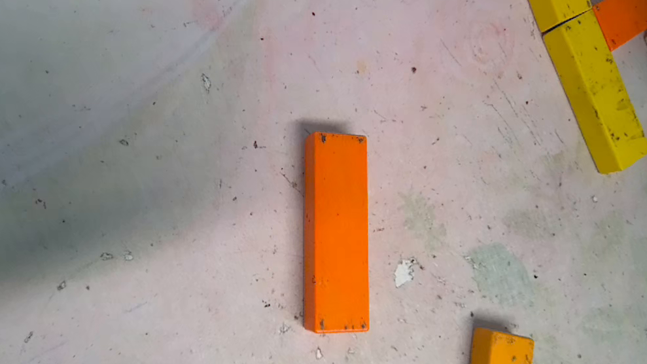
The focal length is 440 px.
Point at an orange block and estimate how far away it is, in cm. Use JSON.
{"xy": [338, 304], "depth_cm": 20.5}
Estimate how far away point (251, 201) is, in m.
0.211
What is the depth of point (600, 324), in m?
0.265
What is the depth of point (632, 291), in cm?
27.5
